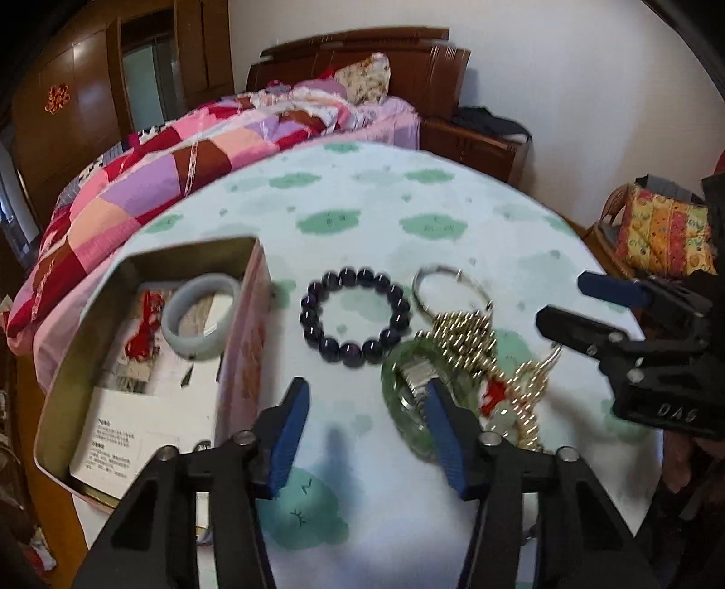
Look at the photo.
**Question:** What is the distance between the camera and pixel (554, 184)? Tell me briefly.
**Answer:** About 123.6 centimeters.

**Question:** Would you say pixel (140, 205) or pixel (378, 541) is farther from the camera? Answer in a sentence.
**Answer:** Pixel (140, 205) is the more distant one.

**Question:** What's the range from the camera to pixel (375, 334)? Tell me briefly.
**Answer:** 18.7 centimeters.

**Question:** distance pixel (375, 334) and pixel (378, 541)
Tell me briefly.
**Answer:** Roughly 12.9 centimeters in a straight line.

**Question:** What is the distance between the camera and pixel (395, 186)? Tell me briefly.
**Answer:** About 31.9 centimeters from the camera.

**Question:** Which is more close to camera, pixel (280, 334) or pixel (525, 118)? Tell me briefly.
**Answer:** Pixel (280, 334), by the look of it.

